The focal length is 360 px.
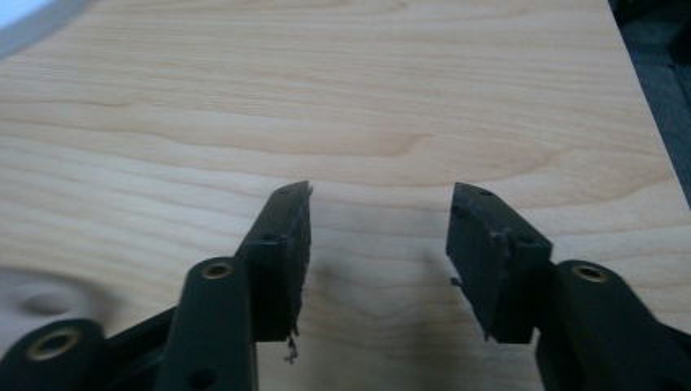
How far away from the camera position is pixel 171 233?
0.414ft

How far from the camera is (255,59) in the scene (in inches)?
6.98

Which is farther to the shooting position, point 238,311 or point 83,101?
point 83,101

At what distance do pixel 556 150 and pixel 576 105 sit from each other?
29 mm

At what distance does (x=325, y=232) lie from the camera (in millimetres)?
124

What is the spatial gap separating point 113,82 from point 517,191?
190 millimetres

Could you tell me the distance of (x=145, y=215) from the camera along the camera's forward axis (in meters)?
0.131

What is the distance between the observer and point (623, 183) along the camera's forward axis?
0.424 ft

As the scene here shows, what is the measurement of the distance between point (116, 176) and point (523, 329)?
5.91 inches

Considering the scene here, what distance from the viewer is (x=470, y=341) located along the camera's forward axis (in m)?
0.103

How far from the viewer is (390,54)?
174mm

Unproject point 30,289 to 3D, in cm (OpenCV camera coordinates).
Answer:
(-10.5, 3.1, 11.8)

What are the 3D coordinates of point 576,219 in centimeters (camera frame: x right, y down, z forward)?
(8.0, 0.8, 12.2)

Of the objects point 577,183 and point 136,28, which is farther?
point 136,28

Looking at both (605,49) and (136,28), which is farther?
(136,28)

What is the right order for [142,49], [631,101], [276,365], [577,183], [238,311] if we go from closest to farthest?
[238,311] < [276,365] < [577,183] < [631,101] < [142,49]

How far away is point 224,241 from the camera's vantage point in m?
0.124

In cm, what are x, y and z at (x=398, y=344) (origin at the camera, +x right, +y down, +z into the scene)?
(1.6, 4.4, 10.3)

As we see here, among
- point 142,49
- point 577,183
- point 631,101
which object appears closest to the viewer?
point 577,183

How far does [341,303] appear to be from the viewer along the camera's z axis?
0.110 metres

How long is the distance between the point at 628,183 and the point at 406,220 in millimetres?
84

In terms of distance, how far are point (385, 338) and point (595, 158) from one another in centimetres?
10.6

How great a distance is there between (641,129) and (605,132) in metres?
0.015
